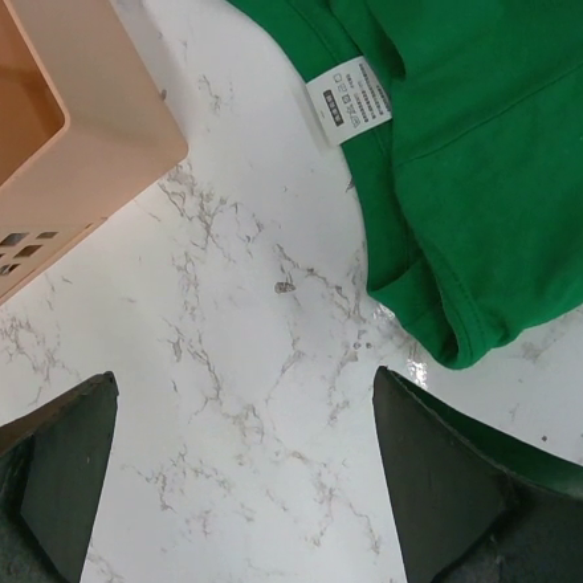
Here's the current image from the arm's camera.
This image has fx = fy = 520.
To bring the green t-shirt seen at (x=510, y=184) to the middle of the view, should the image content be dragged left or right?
left

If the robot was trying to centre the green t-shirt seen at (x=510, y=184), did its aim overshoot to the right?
no

